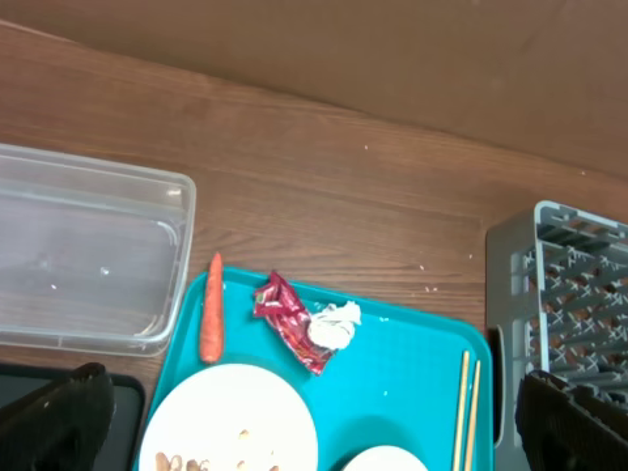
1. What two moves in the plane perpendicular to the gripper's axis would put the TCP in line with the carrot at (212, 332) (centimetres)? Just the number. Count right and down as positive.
-11.9, 23.9
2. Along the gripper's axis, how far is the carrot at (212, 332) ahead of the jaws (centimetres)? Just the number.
31.6
